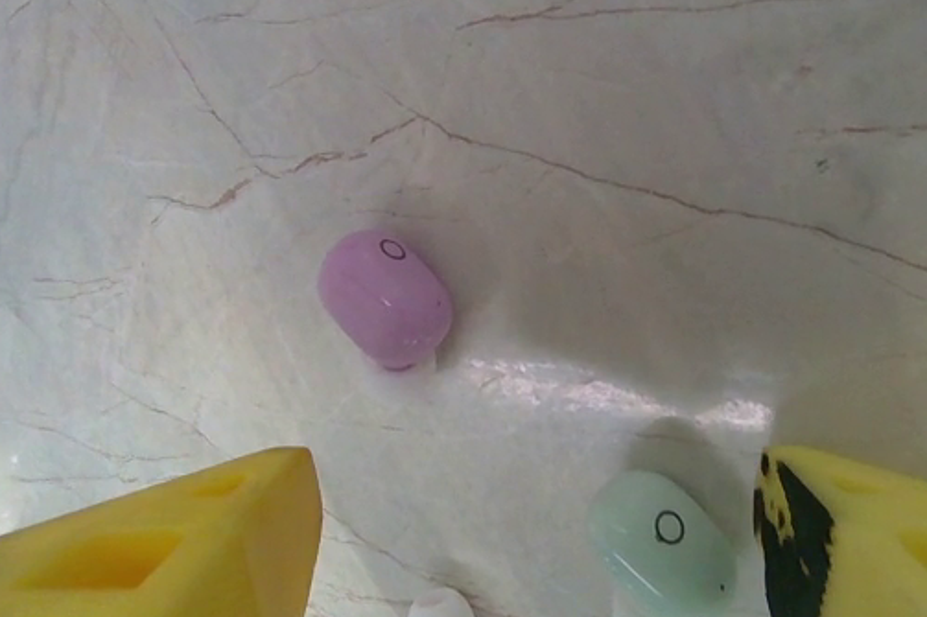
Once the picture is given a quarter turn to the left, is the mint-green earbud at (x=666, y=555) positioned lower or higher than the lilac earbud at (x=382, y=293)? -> Higher
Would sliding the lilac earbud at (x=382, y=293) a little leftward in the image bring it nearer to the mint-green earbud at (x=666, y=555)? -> No
